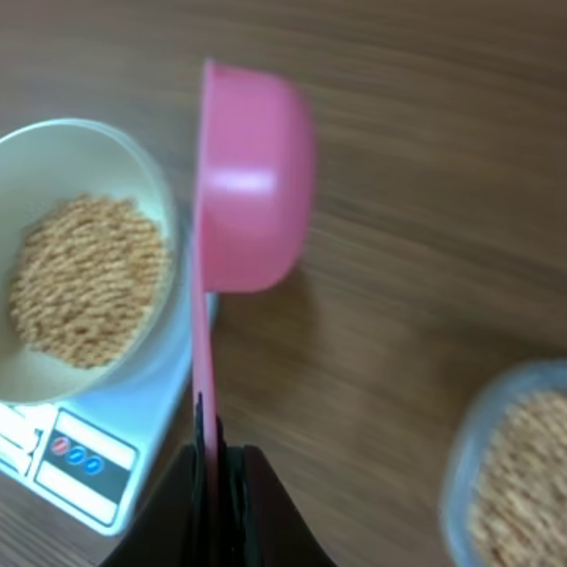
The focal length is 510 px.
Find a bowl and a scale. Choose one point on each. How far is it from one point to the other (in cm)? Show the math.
Bowl: at (66, 158), depth ≈ 32.9 cm
Scale: at (74, 446), depth ≈ 34.1 cm
Gap in the image plane ≈ 19.0 cm
Depth gap = 34.1 − 32.9 = 1.2 cm
Distance = √(gap in the image plane² + depth gap²) = √(19.0² + 1.2²) = 19.0 cm
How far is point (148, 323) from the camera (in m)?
0.256
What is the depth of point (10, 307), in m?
0.345
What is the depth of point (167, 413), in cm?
32.7
